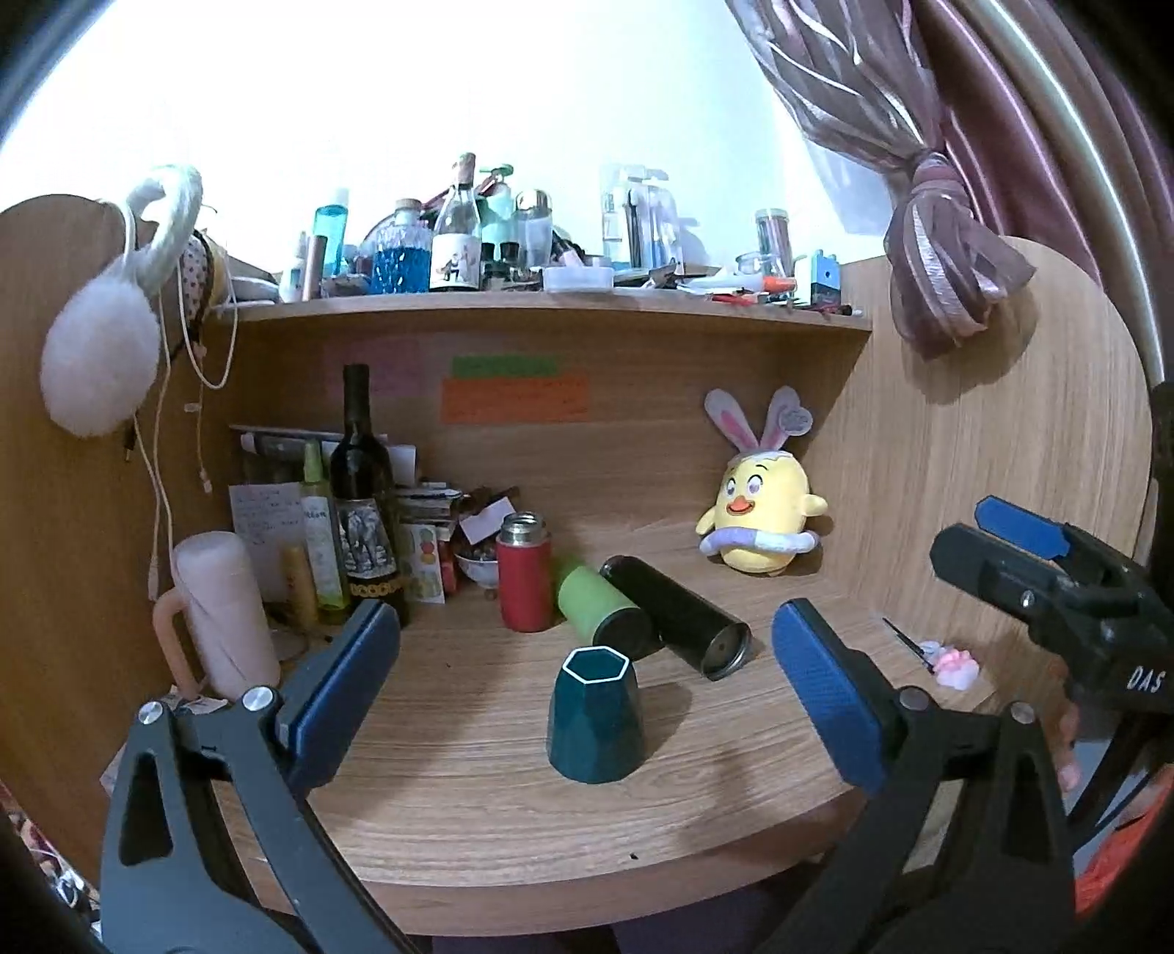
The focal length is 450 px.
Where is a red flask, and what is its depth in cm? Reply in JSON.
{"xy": [523, 573], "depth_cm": 46.0}
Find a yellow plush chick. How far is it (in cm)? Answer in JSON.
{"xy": [763, 514], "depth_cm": 56.7}
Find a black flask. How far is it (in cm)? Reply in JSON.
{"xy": [678, 616], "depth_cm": 41.3}
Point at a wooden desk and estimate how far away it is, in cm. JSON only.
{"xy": [469, 807], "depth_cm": 23.8}
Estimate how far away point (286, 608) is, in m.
0.438
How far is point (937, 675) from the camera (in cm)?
32.2
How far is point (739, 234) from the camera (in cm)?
64.2
